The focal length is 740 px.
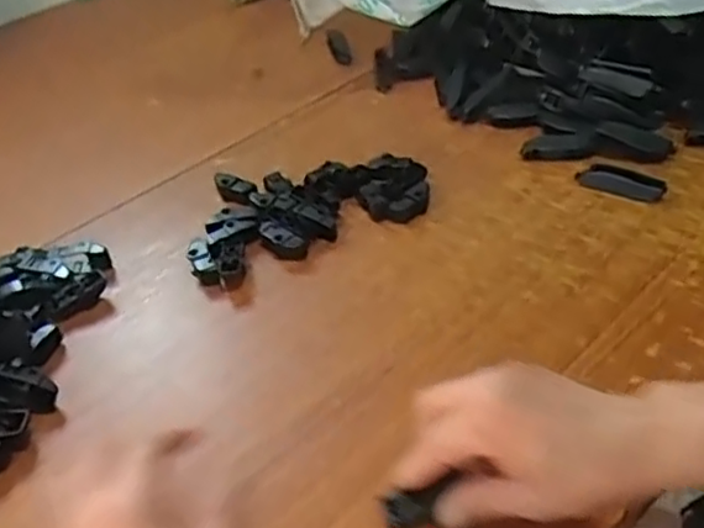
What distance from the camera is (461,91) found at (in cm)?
77.5

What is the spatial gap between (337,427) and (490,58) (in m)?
0.464

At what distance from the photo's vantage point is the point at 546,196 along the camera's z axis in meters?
0.652

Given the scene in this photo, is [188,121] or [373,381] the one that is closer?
[373,381]

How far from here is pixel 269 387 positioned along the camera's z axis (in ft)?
1.719

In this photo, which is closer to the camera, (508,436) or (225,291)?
(508,436)

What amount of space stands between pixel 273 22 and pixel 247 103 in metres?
0.171

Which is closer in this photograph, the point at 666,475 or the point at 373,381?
the point at 666,475

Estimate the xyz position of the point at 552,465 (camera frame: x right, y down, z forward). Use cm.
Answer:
(9.7, 9.8, 35.8)

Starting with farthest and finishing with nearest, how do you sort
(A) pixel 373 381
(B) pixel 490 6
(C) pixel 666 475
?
(B) pixel 490 6, (A) pixel 373 381, (C) pixel 666 475

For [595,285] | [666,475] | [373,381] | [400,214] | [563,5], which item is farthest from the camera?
[563,5]

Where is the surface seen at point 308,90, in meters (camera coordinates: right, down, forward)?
(-0.049, -0.194, 0.831)

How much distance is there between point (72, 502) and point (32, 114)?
1.952ft

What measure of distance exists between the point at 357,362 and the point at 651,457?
0.752 feet

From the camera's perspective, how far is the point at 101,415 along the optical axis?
0.509 m

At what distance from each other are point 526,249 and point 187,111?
1.388ft

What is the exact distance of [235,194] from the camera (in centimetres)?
67.5

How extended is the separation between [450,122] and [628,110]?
17.1 centimetres

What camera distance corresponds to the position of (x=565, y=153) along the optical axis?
0.685 meters

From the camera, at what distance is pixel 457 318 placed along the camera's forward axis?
0.550 m

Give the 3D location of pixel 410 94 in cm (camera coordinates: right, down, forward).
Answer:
(6.3, -18.2, 79.5)

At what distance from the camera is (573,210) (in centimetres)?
63.3

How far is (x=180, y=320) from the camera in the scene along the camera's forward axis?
1.895ft
